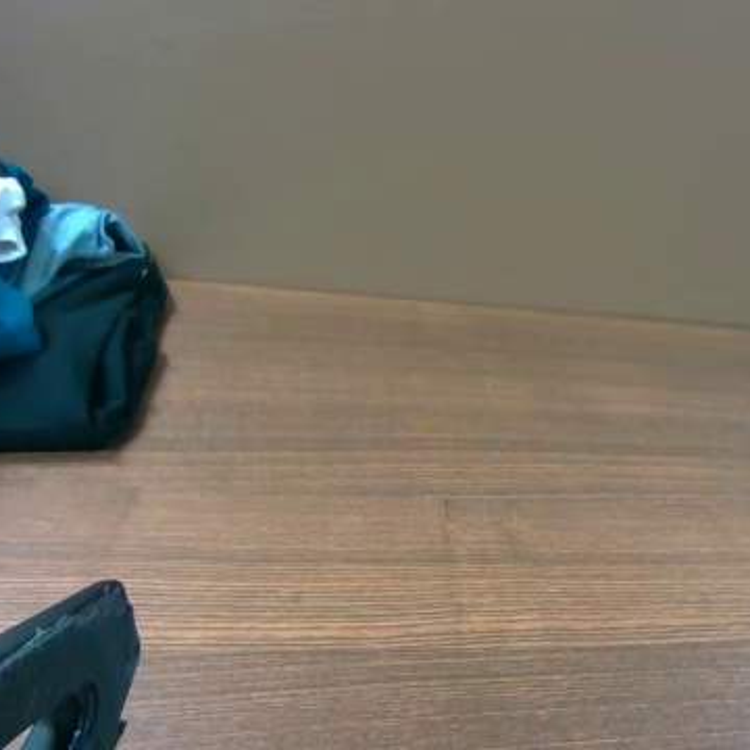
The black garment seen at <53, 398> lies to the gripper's left.
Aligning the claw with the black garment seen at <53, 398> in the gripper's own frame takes 22.0cm to the left and 9.5cm down.
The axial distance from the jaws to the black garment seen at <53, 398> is 24.3cm.
